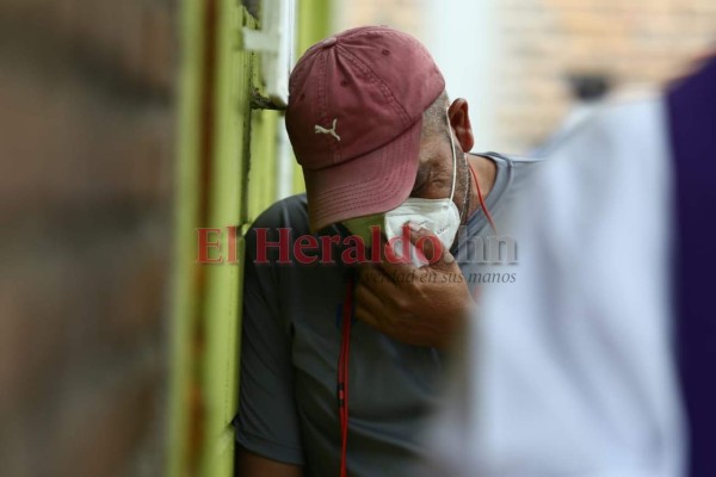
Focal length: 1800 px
> Guess how far the white face mask at [415, 215] is from the lens. Answer in m. Round it. Just the number.
2.1
> What's the z-distance of the gray polo shirt from the camera? Answer in m. Round it. Just the number.
2.0
> how far the white face mask at [415, 215] from the gray polo shirt at [315, 348]
Answer in m. Round it. Just the number.
0.2
> Quick one: depth of the red cord lanyard at [482, 200]? Answer in m. Round it. Just the number.
2.1
> In this image, which is closer: the surface at [537, 33] or the maroon baseball cap at [360, 119]?
maroon baseball cap at [360, 119]
> Along the viewing direction, how far away is the shirt sleeve at [265, 360]? Answer in m. Round it. Just the number.
2.1
